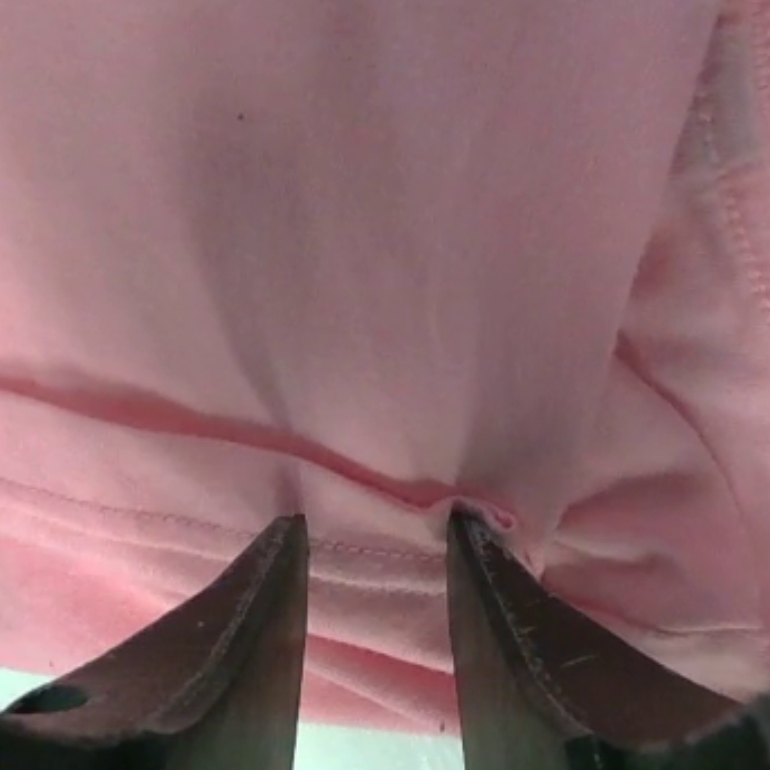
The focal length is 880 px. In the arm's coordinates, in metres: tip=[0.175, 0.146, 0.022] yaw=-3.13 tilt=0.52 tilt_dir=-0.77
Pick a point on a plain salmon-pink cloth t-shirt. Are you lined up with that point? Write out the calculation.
Plain salmon-pink cloth t-shirt: pixel (106, 230)
Spot straight below the gripper: (390, 515)
Offset right in the image ≈ -0.051 m
Offset up in the image ≈ 0.047 m
Image right, in the arm's axes = (cos(yaw), sin(yaw)) = (cos(-3.13), sin(-3.13)) = (-1.000, -0.012)
Image up, in the arm's axes = (-sin(yaw), cos(yaw)) = (0.012, -1.000)
Move = offset right × image right + offset up × image up = -0.051 × (-1.000, -0.012) + 0.047 × (0.012, -1.000) = (0.052, -0.046) m
Target = tip + move = (0.175, 0.146) + (0.052, -0.046) = (0.227, 0.100) m
Distance to move = √(0.052² + (-0.046)²) = 0.069 m
Lined up (within 0.02 m)? 0.069 ≥ 0.02, so no
